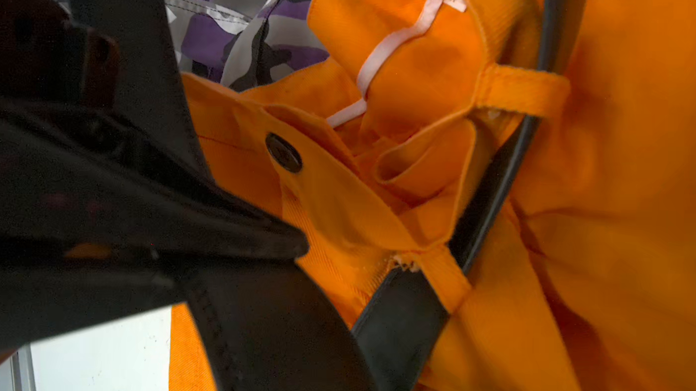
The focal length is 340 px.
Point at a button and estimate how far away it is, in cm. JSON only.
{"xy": [282, 150], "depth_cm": 12.5}
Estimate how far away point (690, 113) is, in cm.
9.5
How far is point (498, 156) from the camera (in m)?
0.105
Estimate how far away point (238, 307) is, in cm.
8.0
